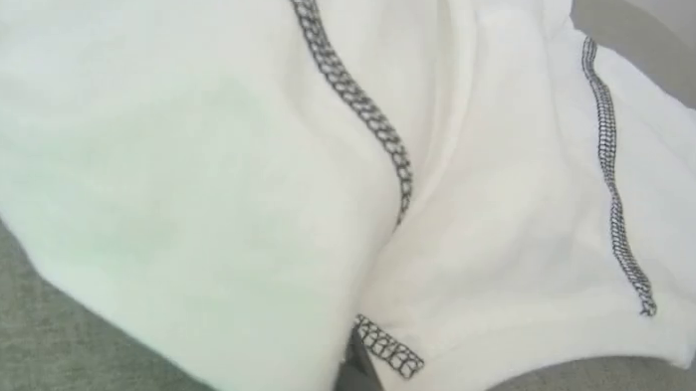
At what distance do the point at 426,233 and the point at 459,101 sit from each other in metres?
0.056

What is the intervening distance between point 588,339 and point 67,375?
0.157m

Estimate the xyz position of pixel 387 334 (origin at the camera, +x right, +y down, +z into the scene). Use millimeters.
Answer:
(10, 37, 126)

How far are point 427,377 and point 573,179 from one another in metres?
0.118

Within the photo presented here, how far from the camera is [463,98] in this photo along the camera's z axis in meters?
0.183

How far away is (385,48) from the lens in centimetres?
15.0

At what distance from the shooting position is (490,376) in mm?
136

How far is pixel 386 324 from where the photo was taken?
0.128 meters

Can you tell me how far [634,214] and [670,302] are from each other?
0.045 m

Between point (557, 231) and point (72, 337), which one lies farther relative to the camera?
point (557, 231)

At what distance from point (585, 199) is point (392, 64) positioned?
0.364 feet

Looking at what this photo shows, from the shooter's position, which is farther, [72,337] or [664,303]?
[664,303]

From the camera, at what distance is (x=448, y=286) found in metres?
0.144

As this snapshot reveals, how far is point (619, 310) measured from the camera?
0.178m

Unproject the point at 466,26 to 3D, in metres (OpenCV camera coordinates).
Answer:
(0.046, -0.066, 0.203)

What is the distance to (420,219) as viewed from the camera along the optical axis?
5.99 inches

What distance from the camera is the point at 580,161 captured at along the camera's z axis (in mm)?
225

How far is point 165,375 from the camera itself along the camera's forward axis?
0.351 ft

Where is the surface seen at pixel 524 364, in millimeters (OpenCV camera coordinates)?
(54, 52, 145)

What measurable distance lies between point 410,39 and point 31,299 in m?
0.130
